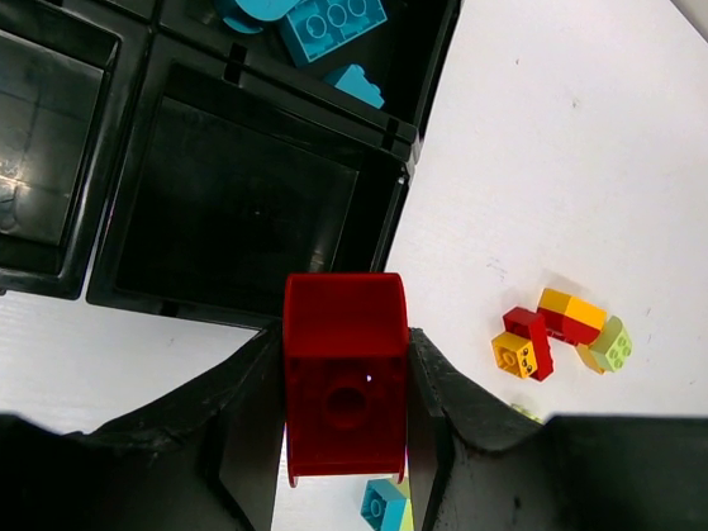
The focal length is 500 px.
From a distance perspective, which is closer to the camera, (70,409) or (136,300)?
(136,300)

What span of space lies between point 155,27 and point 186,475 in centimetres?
20.2

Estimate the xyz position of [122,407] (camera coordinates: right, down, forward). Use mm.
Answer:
(-142, 87, 305)

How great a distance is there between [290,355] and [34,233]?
20.8 cm

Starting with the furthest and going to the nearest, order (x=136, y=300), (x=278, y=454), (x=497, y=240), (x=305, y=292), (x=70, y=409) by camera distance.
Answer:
1. (x=497, y=240)
2. (x=70, y=409)
3. (x=136, y=300)
4. (x=305, y=292)
5. (x=278, y=454)

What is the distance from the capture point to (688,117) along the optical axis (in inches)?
21.46

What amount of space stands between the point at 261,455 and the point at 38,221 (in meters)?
0.227

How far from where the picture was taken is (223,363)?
109 mm

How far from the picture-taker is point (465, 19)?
0.380 m

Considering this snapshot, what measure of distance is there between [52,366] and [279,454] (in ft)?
0.717

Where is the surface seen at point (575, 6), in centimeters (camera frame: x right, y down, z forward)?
(19.4, -22.6, 43.4)

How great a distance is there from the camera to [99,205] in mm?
210

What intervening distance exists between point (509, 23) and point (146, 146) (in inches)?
12.56

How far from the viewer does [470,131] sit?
0.400 m

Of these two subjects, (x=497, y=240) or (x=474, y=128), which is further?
(x=497, y=240)

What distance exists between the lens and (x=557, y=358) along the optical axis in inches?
19.90

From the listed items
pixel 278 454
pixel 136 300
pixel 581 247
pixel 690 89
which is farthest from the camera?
pixel 690 89

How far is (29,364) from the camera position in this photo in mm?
277

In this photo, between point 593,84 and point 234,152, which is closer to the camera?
point 234,152

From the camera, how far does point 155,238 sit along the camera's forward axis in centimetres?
29.5

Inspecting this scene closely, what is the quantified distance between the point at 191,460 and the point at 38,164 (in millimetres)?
256

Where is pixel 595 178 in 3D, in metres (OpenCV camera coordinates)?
(0.239, -0.086, 0.487)

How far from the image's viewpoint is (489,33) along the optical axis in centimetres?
39.4
